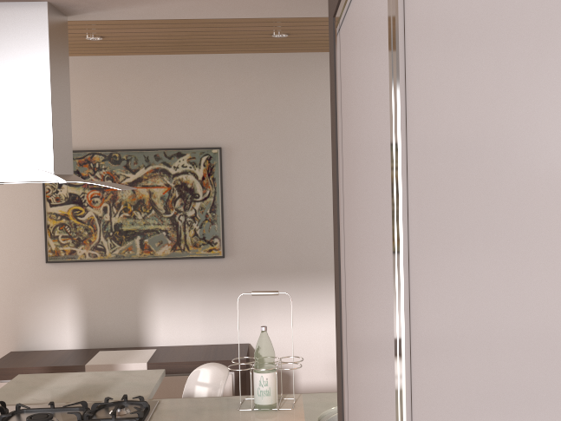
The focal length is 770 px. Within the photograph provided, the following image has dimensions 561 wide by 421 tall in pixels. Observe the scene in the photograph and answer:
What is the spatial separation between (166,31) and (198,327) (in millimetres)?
2156

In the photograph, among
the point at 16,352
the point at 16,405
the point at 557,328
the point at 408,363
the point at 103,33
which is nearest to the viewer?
the point at 557,328

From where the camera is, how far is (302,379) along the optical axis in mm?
5656

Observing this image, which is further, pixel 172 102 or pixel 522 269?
pixel 172 102

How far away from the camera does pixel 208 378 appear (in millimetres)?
3993

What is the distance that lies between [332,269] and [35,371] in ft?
7.00

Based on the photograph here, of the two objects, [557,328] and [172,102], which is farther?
[172,102]

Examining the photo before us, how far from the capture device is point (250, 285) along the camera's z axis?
18.5 feet

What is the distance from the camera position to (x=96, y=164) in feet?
18.3

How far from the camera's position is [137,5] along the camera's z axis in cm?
279

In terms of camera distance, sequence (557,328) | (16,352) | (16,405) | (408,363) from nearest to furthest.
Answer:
(557,328), (408,363), (16,405), (16,352)

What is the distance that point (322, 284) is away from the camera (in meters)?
5.63

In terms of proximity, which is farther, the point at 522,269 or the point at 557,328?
the point at 522,269

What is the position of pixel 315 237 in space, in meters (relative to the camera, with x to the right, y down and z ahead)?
(0.25, 0.20, 5.61)

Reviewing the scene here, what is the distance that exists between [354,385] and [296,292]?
455 cm

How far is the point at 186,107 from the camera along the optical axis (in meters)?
5.57

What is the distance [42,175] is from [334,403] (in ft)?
4.60

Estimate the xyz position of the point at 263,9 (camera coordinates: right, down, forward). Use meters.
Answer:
(-0.06, -0.75, 2.87)

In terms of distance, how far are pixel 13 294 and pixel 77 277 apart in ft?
1.55

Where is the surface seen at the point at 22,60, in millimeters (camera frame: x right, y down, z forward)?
(-891, -520, 2712)

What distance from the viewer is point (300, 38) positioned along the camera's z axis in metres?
5.00

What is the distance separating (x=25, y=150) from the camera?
2.73m

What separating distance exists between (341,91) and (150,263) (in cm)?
460
